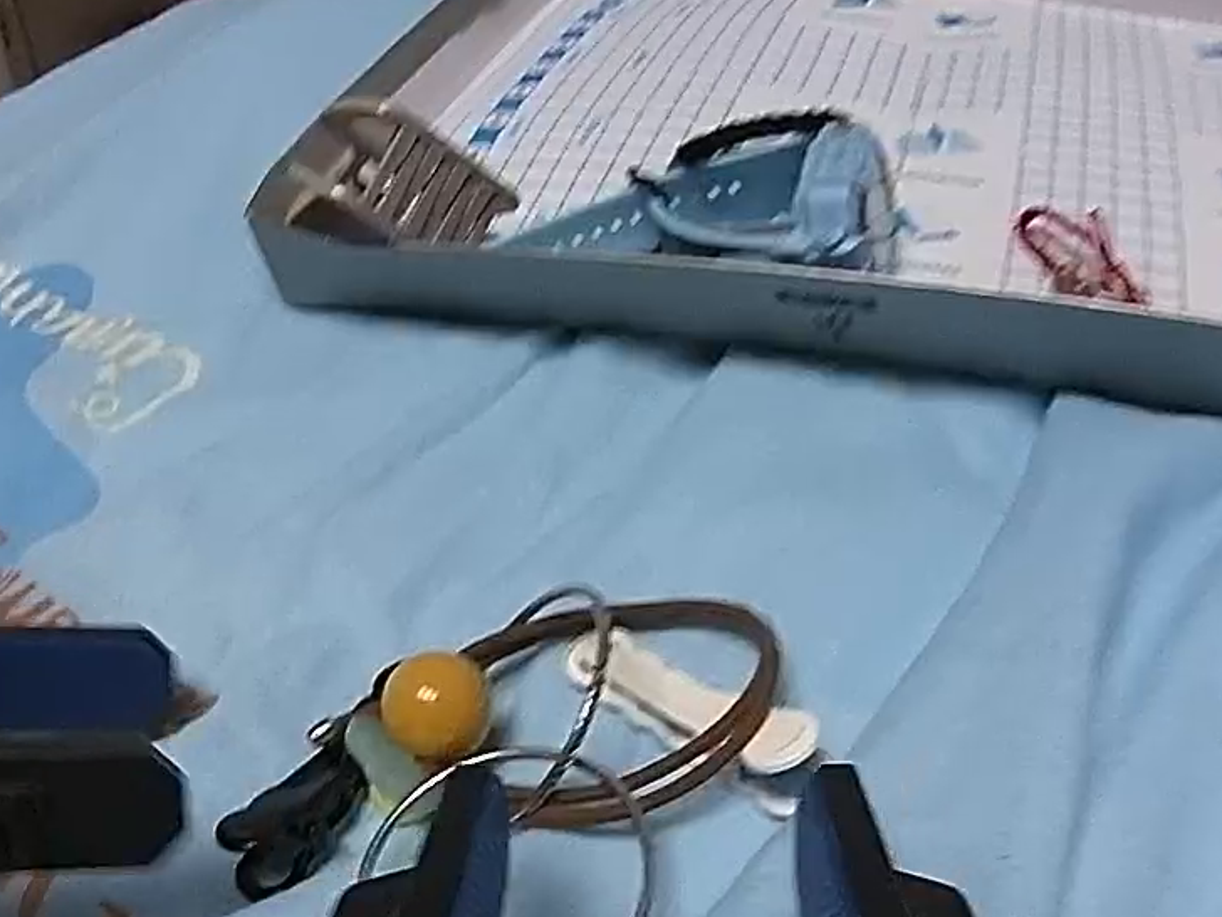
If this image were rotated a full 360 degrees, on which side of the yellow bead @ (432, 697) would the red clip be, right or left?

right

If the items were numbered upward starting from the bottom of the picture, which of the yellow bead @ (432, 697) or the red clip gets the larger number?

the red clip

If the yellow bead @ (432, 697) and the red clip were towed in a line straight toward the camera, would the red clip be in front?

no

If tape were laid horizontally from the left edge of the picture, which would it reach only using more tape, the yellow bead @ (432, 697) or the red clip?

the red clip

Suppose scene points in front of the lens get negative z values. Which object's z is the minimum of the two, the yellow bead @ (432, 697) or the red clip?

the red clip

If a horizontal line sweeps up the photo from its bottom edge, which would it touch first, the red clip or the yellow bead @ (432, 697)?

the yellow bead

